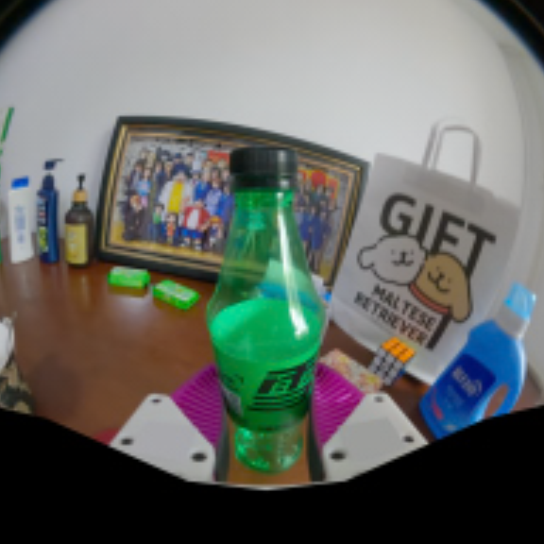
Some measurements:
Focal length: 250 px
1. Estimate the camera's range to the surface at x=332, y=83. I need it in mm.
505 mm
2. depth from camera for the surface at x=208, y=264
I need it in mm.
537 mm
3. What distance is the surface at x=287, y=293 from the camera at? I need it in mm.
95 mm
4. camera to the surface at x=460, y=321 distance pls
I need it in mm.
307 mm
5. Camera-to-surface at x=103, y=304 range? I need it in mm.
363 mm
